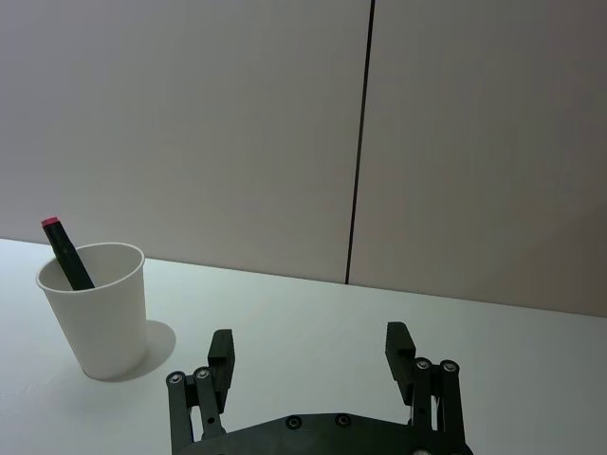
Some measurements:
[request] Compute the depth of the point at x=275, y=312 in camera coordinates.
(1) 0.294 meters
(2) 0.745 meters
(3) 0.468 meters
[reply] (3) 0.468 meters
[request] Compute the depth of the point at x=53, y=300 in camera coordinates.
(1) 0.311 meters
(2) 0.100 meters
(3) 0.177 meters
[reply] (1) 0.311 meters
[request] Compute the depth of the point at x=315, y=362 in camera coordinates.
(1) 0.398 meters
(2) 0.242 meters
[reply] (1) 0.398 meters
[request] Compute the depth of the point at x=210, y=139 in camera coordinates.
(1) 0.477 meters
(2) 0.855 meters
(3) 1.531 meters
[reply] (1) 0.477 meters
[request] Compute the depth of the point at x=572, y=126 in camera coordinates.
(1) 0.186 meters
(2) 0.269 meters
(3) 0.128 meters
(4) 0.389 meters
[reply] (4) 0.389 meters
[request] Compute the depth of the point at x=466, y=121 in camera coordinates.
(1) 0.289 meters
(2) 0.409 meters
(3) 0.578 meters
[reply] (2) 0.409 meters
